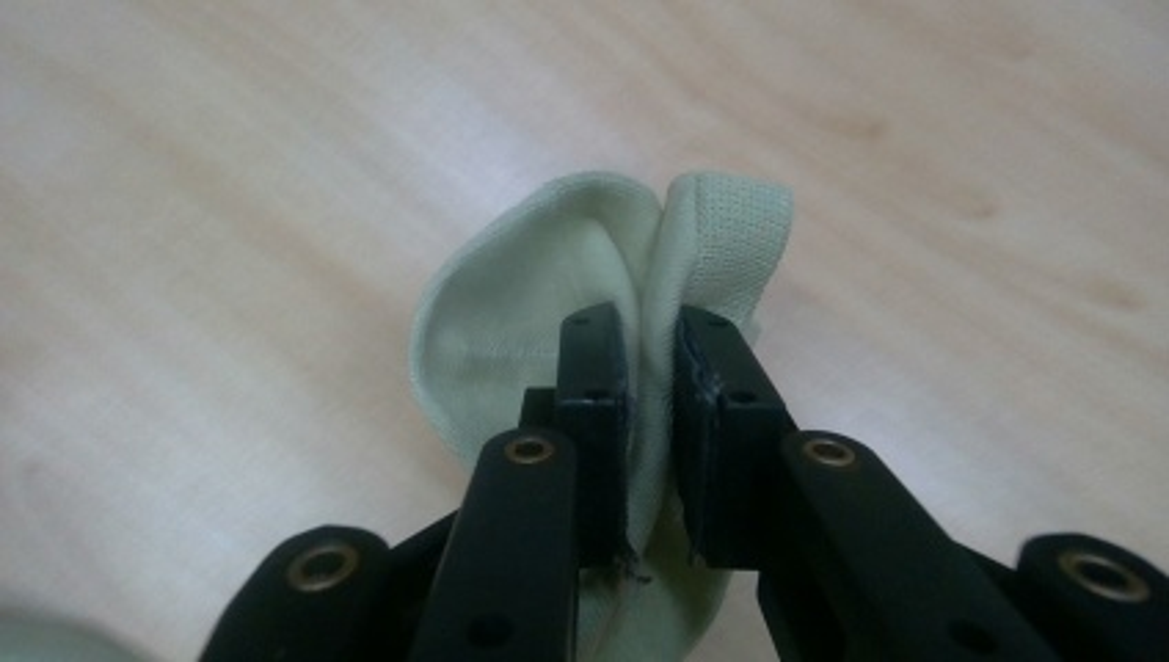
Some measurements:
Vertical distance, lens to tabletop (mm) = 157
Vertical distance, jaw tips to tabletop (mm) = 49
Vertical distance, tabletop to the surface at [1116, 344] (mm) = 0
